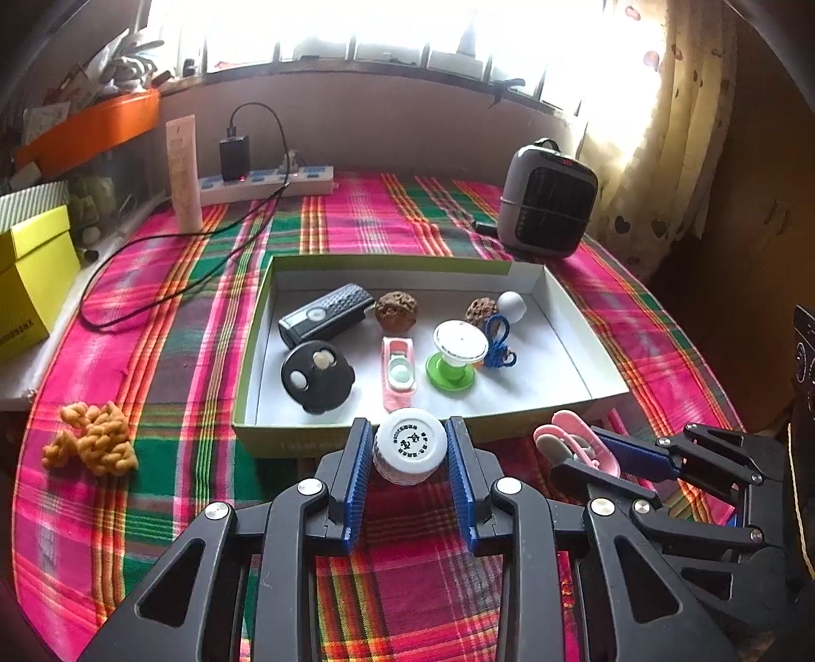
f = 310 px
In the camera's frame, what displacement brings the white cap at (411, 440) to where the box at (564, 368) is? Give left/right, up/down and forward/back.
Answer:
0.125 m right, then 0.015 m up, then 0.120 m forward.
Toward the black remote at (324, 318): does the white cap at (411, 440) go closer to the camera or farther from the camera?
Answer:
Farther.
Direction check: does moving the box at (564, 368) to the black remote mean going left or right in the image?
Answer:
Left.
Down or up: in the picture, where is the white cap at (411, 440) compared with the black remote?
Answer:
Down.
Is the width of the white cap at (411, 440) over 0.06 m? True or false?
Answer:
False.
